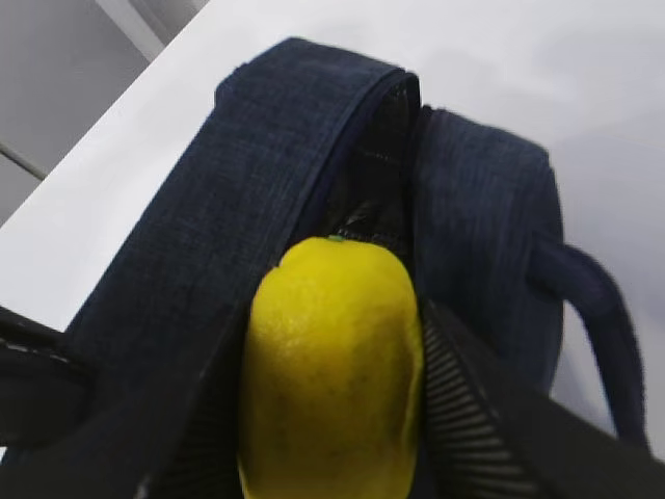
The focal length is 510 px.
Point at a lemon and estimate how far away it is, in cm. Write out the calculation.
Pixel: (330, 390)
Edges: (243, 365), (421, 377)
Apparent size = √((421 − 243)² + (377 − 365)²) = 178 px
Actual size ≈ 3.7 cm
Depth = focal length × actual size ÷ apparent size = 510 × 3.7 ÷ 178 = 10.6 cm
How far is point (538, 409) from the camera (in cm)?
7.6
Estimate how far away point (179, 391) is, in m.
0.081
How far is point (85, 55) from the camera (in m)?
0.781
